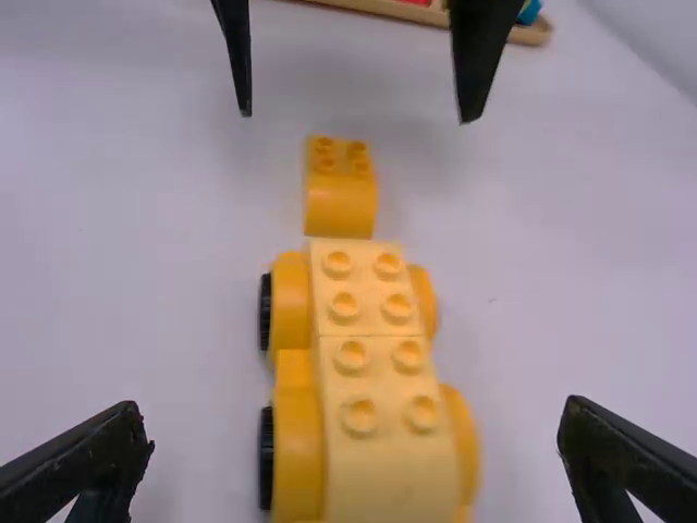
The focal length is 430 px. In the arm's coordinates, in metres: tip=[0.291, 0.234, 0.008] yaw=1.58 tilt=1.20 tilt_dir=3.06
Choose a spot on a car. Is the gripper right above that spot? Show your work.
Car: pixel (376, 426)
Going straight down, the gripper lands at: (345, 435)
Offset right in the image ≈ 0.007 m
Offset up in the image ≈ 0.002 m
Image right, in the arm's axes = (cos(yaw), sin(yaw)) = (cos(1.58), sin(1.58)) = (-0.009, 1.000)
Image up, in the arm's axes = (-sin(yaw), cos(yaw)) = (-1.000, -0.009)
Move = offset right · image right + offset up · image up = 0.007 · (-0.009, 1.000) + 0.002 · (-1.000, -0.009) = (-0.002, 0.007) m
Target = tip + move = (0.291, 0.234) + (-0.002, 0.007) = (0.289, 0.241) m
Distance to move = √((-0.002)² + 0.007²) = 0.007 m
Lined up (within 0.02 m)? 0.007 < 0.02, so yes
